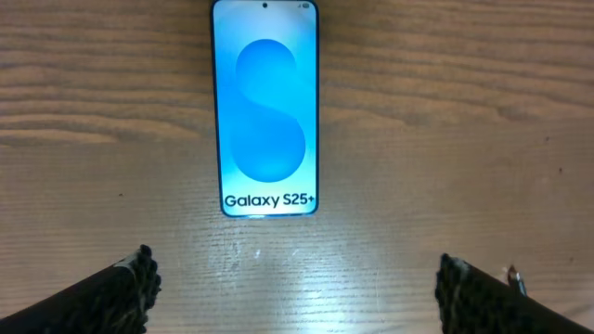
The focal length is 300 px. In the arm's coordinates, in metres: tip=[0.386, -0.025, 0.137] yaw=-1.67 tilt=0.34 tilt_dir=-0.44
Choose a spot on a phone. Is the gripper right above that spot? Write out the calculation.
Phone: pixel (264, 32)
Going straight down, the gripper lands at: (276, 186)
Gap right in the image ≈ -0.009 m
Gap up in the image ≈ 0.110 m
Image right, in the arm's axes = (cos(yaw), sin(yaw)) = (cos(-1.67), sin(-1.67)) = (-0.099, -0.995)
Image up, in the arm's axes = (-sin(yaw), cos(yaw)) = (0.995, -0.099)
Move = gap right × image right + gap up × image up = -0.009 × (-0.099, -0.995) + 0.110 × (0.995, -0.099) = (0.110, -0.002) m
Target = tip + move = (0.386, -0.025) + (0.110, -0.002) = (0.496, -0.027) m
Length of the move = √(0.110² + (-0.002)²) = 0.110 m
Lined up (within 0.02 m)? 0.110 ≥ 0.02, so no
